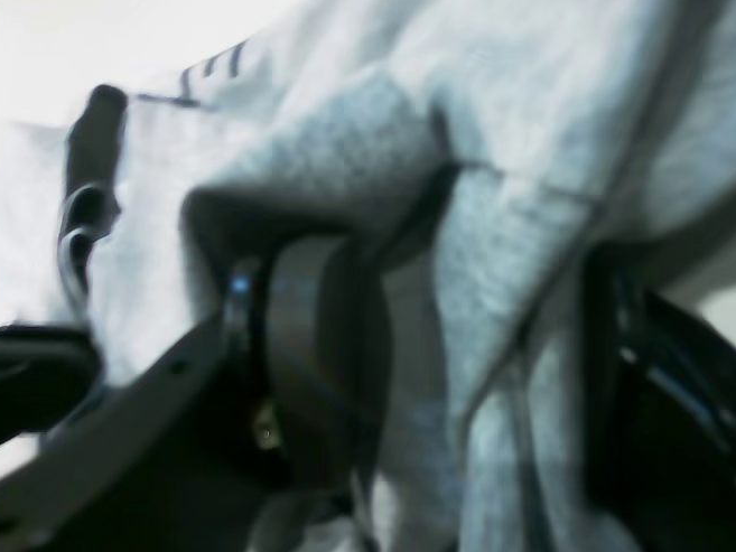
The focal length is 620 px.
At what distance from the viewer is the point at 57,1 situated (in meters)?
0.391

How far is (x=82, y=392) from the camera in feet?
0.915

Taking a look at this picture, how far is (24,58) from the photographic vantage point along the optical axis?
0.435 metres

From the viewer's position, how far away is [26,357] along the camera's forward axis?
0.903ft
